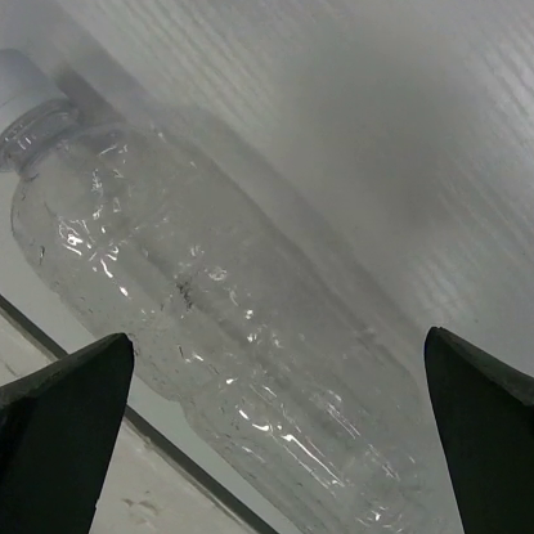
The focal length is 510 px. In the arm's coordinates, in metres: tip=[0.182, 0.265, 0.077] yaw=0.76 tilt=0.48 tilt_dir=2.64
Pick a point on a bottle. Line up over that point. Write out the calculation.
Bottle: at (152, 201)
Spot straight below the gripper: (301, 276)
Gap right in the picture ≈ -0.050 m
Gap up in the picture ≈ 0.031 m
Picture right, in the arm's axes = (cos(yaw), sin(yaw)) = (cos(0.76), sin(0.76)) = (0.725, 0.689)
Picture up, in the arm's axes = (-sin(yaw), cos(yaw)) = (-0.689, 0.725)
Move = gap right × picture right + gap up × picture up = -0.050 × (0.725, 0.689) + 0.031 × (-0.689, 0.725) = (-0.058, -0.012) m
New position = tip + move = (0.182, 0.265) + (-0.058, -0.012) = (0.124, 0.253) m
Distance to move = √((-0.058)² + (-0.012)²) = 0.059 m
Lined up already (within 0.02 m)? 0.059 ≥ 0.02, so no
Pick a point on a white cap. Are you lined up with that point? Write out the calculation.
White cap: at (3, 85)
Spot straight below the gripper: (301, 276)
Gap right in the picture ≈ -0.079 m
Gap up in the picture ≈ 0.069 m
Picture right, in the arm's axes = (cos(yaw), sin(yaw)) = (cos(0.76), sin(0.76)) = (0.725, 0.689)
Picture up, in the arm's axes = (-sin(yaw), cos(yaw)) = (-0.689, 0.725)
Move = gap right × picture right + gap up × picture up = -0.079 × (0.725, 0.689) + 0.069 × (-0.689, 0.725) = (-0.105, -0.004) m
New position = tip + move = (0.182, 0.265) + (-0.105, -0.004) = (0.077, 0.261) m
Distance to move = √((-0.105)² + (-0.004)²) = 0.105 m
Lined up (within 0.02 m)? 0.105 ≥ 0.02, so no
